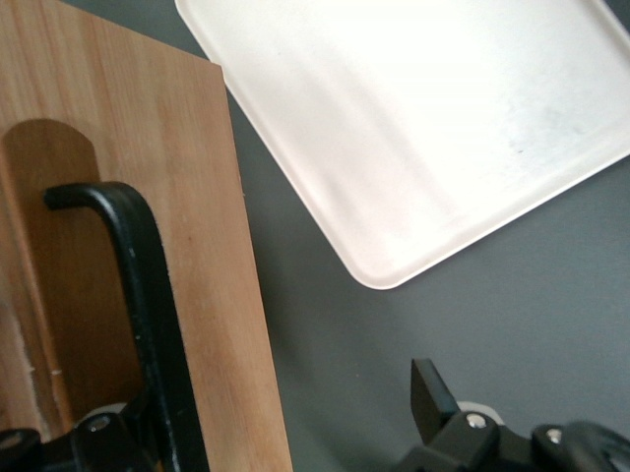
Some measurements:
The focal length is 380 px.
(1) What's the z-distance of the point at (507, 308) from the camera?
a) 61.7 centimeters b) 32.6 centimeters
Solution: b
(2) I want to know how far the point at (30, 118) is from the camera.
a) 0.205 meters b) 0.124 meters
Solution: b
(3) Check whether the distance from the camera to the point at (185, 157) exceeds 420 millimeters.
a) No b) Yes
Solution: a
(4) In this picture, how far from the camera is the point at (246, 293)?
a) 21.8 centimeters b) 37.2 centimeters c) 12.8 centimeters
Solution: a
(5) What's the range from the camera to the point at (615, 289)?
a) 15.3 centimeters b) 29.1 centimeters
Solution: b
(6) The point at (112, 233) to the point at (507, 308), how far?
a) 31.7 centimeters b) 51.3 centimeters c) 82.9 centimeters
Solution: a
